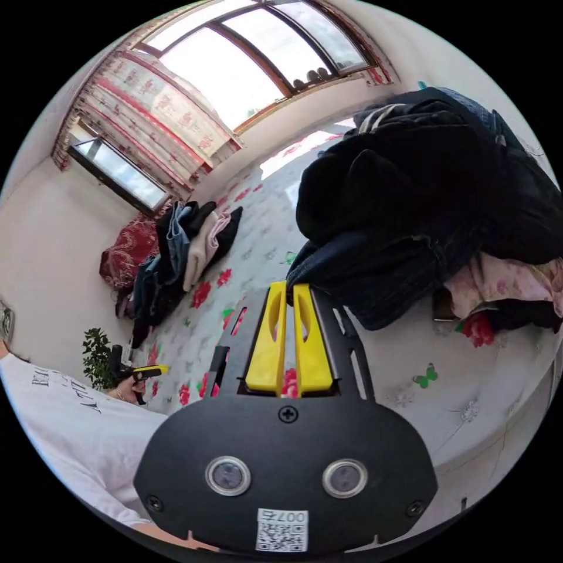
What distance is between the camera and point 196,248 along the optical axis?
56.3 centimetres

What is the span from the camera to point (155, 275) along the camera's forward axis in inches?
27.28

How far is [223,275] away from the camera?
0.60 m

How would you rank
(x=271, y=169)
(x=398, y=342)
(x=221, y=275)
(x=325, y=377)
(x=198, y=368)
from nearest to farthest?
1. (x=325, y=377)
2. (x=398, y=342)
3. (x=198, y=368)
4. (x=221, y=275)
5. (x=271, y=169)

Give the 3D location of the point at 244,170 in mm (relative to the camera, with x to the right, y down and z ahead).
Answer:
(-368, -1138, 1339)

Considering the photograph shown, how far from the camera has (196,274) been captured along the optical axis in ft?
2.17

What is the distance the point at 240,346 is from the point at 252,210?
80.6 cm

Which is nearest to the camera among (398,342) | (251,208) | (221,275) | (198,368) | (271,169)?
(398,342)

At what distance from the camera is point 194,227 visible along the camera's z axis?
54.9cm

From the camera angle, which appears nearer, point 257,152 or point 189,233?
point 189,233

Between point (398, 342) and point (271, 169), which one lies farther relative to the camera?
point (271, 169)

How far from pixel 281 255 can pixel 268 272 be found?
0.06 metres

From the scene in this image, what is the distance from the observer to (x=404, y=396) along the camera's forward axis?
17.0 cm

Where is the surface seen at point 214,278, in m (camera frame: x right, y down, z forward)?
(-0.273, -0.039, 0.637)

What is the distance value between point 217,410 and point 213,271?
69.5 centimetres

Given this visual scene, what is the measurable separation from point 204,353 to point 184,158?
170.8 centimetres

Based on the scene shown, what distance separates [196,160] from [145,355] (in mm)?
1683

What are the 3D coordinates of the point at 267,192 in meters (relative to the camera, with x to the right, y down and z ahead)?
(-0.075, -0.497, 0.771)

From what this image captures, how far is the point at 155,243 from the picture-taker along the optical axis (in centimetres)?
122.0

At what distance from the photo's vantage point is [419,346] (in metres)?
0.19

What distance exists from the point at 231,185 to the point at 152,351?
1.50 m

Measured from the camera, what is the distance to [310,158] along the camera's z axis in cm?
72.5
